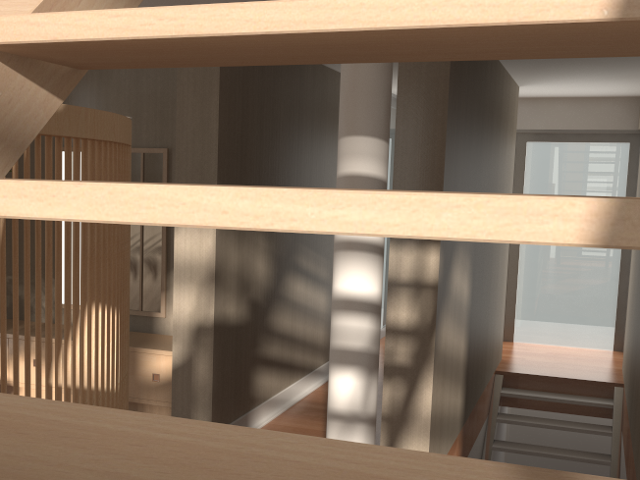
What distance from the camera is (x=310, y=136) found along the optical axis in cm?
616

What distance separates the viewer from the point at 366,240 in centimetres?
342

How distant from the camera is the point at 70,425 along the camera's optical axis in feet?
1.95

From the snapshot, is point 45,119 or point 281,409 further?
point 281,409

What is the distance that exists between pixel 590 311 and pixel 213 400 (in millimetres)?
5060

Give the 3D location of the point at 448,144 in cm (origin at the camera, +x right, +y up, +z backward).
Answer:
(62, 46, -436)

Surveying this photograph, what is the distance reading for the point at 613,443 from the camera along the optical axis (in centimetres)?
677

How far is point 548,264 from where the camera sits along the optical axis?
8.76 m

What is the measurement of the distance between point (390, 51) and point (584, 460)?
632 centimetres

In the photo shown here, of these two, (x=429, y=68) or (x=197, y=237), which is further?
(x=197, y=237)

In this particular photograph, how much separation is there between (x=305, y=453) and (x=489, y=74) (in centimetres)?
541

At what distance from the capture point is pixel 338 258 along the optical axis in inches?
136

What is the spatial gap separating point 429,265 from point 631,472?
2002mm

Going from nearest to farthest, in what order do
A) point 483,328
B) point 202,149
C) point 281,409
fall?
point 202,149
point 281,409
point 483,328

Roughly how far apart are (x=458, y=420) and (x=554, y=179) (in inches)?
156

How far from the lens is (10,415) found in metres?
0.61

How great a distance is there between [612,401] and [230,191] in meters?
7.01

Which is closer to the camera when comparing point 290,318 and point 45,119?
point 45,119

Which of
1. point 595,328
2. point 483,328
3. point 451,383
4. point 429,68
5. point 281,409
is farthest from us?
point 595,328

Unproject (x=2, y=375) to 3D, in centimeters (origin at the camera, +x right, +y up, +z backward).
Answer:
(-48, -20, -128)

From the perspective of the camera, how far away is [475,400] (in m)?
6.19

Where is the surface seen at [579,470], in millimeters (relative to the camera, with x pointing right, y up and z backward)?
(2690, -2401, -9169)

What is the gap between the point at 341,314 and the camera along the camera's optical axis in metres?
3.46
